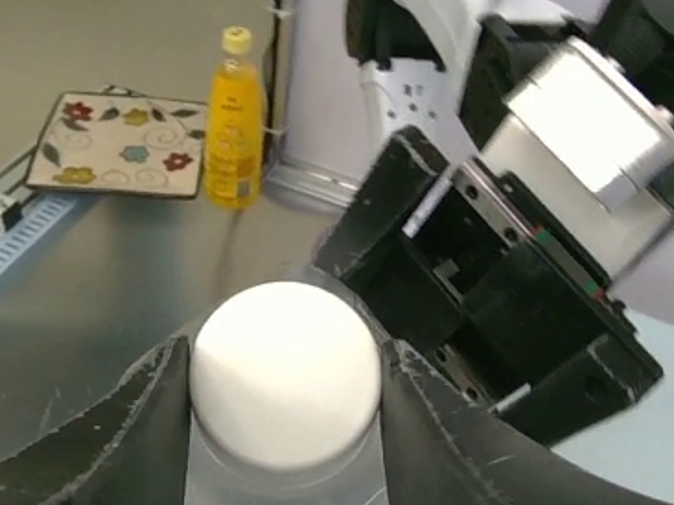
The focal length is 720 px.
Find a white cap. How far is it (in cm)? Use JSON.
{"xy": [284, 369], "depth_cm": 13.5}
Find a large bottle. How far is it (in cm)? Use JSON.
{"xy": [236, 98], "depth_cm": 79.3}
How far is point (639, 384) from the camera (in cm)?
21.9
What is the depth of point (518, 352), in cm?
25.9
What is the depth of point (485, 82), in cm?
35.2
